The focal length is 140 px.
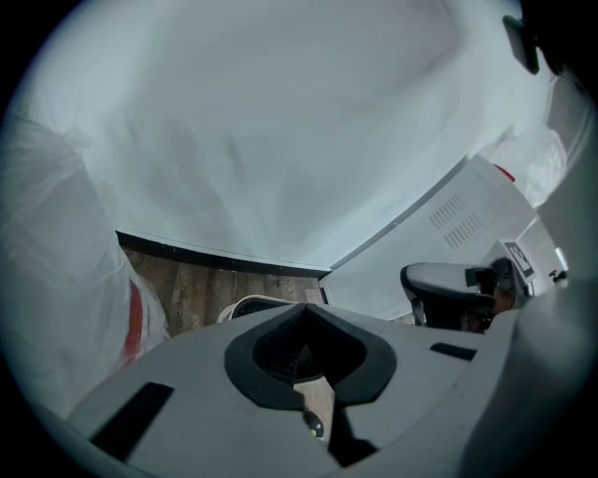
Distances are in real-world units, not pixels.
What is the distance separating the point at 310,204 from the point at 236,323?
0.293 meters

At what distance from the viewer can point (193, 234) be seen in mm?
313

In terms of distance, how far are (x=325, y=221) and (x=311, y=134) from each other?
22.7 cm

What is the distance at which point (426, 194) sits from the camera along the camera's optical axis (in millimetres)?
362

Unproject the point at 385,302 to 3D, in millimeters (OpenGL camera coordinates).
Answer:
(303, -233, -439)

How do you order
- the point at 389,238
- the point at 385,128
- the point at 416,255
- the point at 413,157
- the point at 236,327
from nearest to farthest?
the point at 236,327
the point at 385,128
the point at 413,157
the point at 416,255
the point at 389,238

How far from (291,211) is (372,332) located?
0.300 meters

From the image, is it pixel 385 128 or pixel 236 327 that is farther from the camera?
pixel 385 128

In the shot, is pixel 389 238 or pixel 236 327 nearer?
pixel 236 327

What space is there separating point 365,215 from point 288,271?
1.151 feet

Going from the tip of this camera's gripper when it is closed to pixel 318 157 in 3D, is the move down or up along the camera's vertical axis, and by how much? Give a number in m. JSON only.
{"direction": "up", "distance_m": 0.205}

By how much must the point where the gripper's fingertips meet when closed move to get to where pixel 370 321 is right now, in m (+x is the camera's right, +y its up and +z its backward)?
(0.034, 0.003, 0.037)

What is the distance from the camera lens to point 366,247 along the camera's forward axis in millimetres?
532

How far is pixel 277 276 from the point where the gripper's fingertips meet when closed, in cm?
47.1

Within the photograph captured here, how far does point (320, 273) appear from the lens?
0.635 meters

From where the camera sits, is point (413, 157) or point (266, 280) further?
point (266, 280)

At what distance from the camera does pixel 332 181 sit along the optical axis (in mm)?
288

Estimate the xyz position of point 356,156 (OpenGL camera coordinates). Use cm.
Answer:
(11.0, 16.5, -24.8)

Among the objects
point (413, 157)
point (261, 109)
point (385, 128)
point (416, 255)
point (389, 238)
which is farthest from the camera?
point (389, 238)

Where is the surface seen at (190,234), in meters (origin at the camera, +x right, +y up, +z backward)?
(-0.287, 0.010, -0.309)

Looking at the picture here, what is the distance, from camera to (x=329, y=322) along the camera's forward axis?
0.262 feet

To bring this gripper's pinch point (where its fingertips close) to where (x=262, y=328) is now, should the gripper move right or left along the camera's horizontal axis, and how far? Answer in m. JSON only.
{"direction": "left", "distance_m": 0.031}

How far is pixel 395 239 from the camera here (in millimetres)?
447

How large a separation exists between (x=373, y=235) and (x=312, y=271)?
11.40 inches

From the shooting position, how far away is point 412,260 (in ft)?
1.313

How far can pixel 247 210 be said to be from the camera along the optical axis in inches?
11.85

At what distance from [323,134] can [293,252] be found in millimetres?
354
